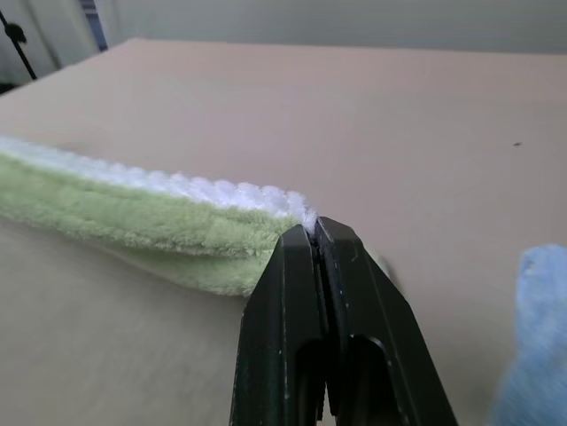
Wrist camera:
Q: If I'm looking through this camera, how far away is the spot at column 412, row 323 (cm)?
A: About 6.3 centimetres.
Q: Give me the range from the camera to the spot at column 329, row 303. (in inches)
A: About 2.7 inches.
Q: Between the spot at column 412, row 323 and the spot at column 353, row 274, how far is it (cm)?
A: About 1.4 centimetres.
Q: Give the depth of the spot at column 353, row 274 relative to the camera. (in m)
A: About 0.069 metres.
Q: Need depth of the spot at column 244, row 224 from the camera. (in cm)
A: About 10.4 centimetres.
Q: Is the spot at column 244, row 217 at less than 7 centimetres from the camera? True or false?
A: False.
